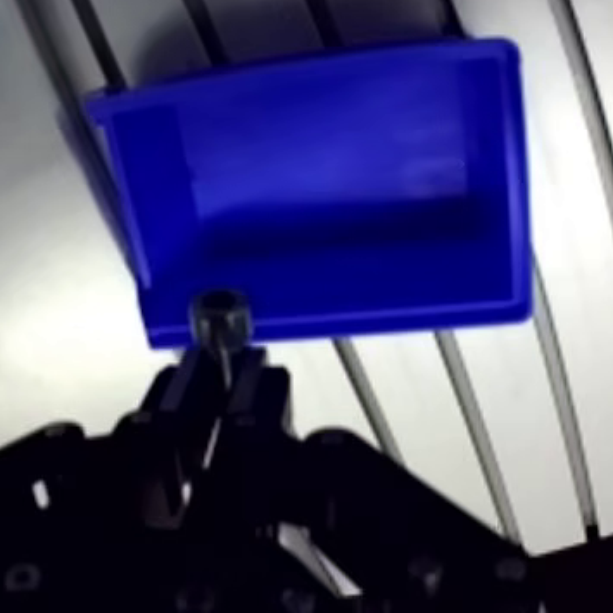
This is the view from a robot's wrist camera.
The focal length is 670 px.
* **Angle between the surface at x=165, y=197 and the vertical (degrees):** 26
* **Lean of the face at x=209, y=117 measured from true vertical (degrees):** 89
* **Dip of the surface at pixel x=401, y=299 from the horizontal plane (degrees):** 87
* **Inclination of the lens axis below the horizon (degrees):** 63
